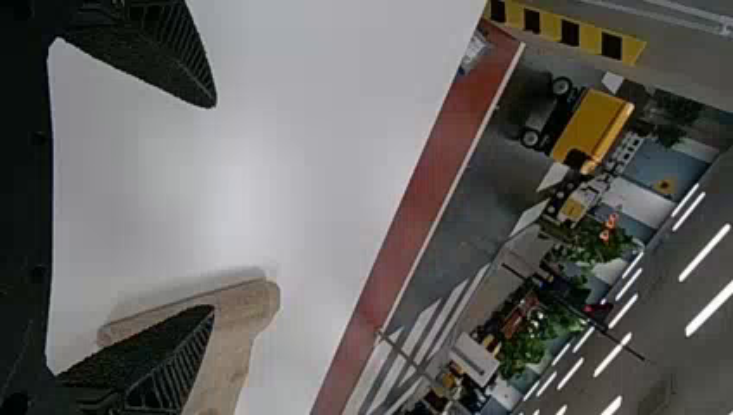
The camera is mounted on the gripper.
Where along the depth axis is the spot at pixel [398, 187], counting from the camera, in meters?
That's 0.544 meters.
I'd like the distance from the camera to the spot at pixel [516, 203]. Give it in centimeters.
Estimated at 504.2 centimeters.
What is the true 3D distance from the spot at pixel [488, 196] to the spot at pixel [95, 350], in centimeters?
That's roughly 396.7 centimeters.
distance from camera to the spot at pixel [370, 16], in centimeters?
That's 32.6 centimeters.
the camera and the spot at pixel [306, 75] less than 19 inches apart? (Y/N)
Y.
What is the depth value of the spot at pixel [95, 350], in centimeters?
It's roughly 29.9 centimeters from the lens.
